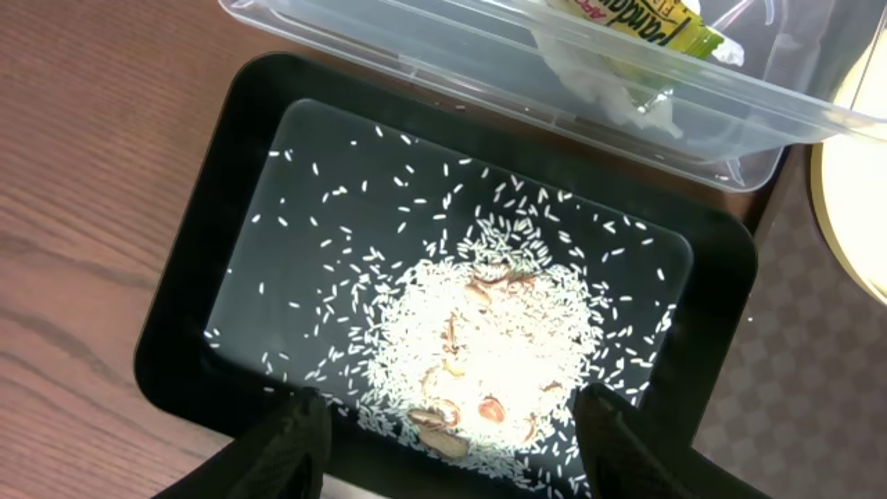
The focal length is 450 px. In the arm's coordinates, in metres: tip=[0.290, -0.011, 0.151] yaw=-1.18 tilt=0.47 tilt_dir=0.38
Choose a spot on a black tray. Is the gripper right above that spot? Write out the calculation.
Black tray: at (194, 277)
Where the gripper would land: (443, 315)
Gap right in the picture: about -0.134 m
Gap up in the picture: about 0.021 m
Picture right, in the arm's axes = (cos(yaw), sin(yaw)) = (cos(-1.18), sin(-1.18)) = (0.381, -0.925)
Picture up, in the arm's axes = (-sin(yaw), cos(yaw)) = (0.925, 0.381)
Move = gap right * picture right + gap up * picture up = -0.134 * (0.381, -0.925) + 0.021 * (0.925, 0.381) = (-0.032, 0.132) m
Goal = tip + move = (0.290, -0.011) + (-0.032, 0.132) = (0.258, 0.121) m
Length of the move = sqrt((-0.032)^2 + 0.132^2) = 0.136 m
Lined up (within 0.02 m)? 0.136 >= 0.02, so no
